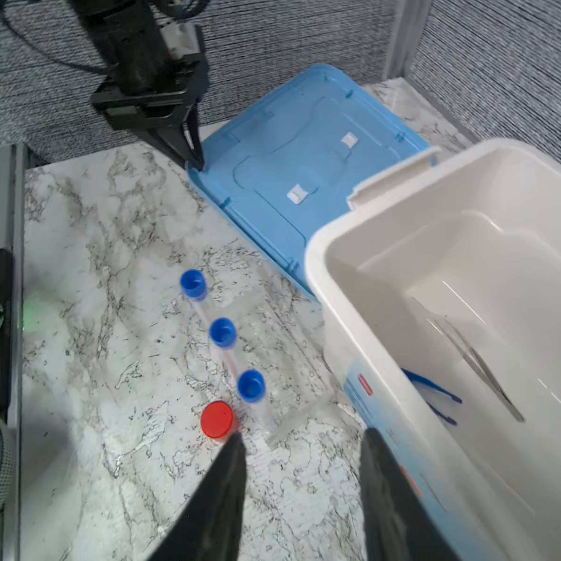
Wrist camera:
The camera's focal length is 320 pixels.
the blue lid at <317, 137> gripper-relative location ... Right 3 cm, up 5 cm and forward 36 cm.
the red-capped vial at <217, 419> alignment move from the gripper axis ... Left 7 cm and down 15 cm.
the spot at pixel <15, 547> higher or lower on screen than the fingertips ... Lower.
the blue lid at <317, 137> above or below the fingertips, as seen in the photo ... Above.
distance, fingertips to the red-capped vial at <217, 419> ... 21 cm.
